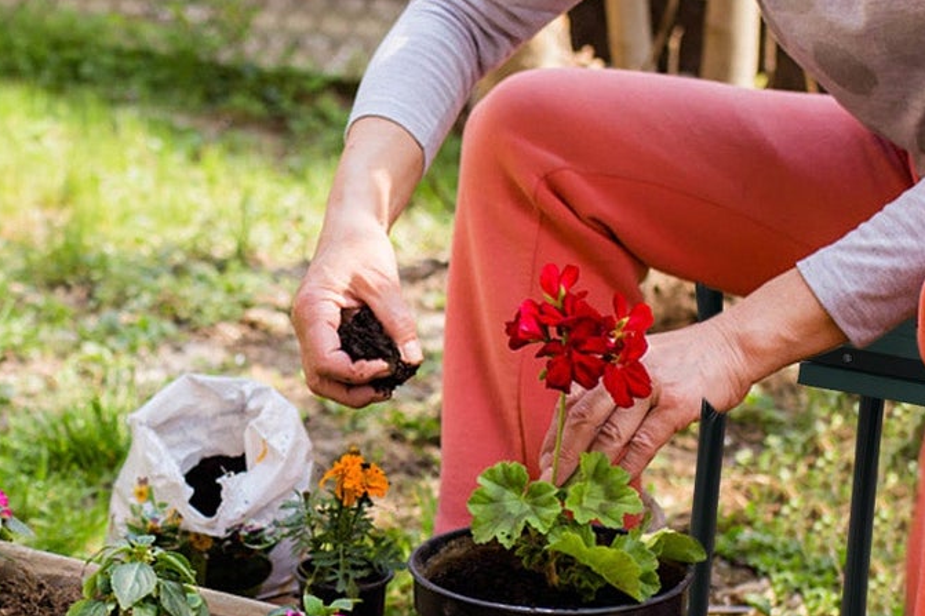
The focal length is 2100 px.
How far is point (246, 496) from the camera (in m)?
2.56
